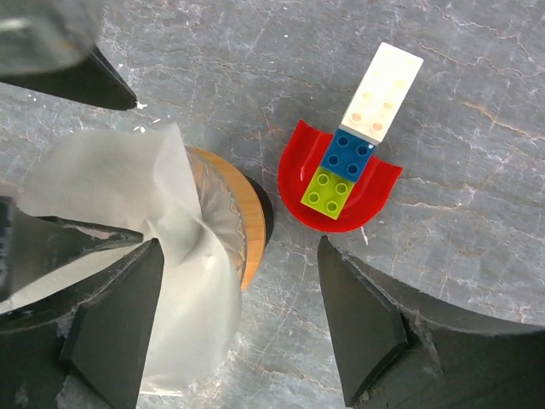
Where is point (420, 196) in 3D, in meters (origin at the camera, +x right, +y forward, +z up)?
(0.132, 0.341, 0.007)

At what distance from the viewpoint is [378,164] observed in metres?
0.324

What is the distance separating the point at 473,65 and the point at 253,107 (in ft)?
0.645

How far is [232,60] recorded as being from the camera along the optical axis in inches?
13.76

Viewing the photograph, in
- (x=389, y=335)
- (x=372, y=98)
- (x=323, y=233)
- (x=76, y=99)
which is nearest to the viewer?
(x=389, y=335)

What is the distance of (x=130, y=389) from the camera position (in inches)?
4.05

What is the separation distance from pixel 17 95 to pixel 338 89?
0.329 m

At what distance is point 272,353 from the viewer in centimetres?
35.3

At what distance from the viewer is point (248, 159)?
351mm

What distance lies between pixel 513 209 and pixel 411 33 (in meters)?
0.179

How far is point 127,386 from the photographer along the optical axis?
100 mm

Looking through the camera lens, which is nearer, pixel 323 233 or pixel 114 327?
pixel 114 327

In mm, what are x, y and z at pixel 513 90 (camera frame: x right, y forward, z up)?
(208, 334, 98)

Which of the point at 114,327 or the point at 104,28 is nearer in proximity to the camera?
the point at 114,327

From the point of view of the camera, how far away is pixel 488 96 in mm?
336

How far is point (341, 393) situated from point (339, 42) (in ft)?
1.070

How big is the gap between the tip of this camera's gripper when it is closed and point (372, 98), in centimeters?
16.9

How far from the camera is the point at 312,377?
351 mm

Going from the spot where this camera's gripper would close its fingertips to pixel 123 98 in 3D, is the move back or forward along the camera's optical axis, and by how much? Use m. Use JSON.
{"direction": "forward", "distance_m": 0.038}

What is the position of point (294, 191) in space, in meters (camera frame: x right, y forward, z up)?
(0.018, 0.324, 0.011)

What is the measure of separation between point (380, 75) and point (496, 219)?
17.5 centimetres

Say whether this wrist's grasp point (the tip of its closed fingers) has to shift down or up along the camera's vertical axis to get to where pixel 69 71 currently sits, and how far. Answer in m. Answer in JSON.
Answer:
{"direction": "up", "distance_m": 0.077}

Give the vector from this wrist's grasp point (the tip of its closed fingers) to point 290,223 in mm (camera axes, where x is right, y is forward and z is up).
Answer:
(30, 200, -1)

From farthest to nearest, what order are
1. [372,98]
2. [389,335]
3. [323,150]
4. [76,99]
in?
1. [323,150]
2. [372,98]
3. [76,99]
4. [389,335]

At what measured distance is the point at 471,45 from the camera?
1.101 ft

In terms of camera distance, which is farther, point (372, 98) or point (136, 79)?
point (136, 79)

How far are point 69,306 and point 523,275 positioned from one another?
372 millimetres
